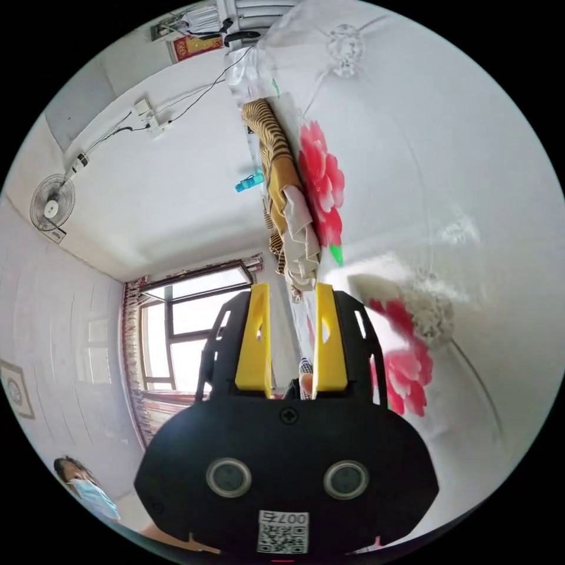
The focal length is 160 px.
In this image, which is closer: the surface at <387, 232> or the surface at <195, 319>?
the surface at <387, 232>
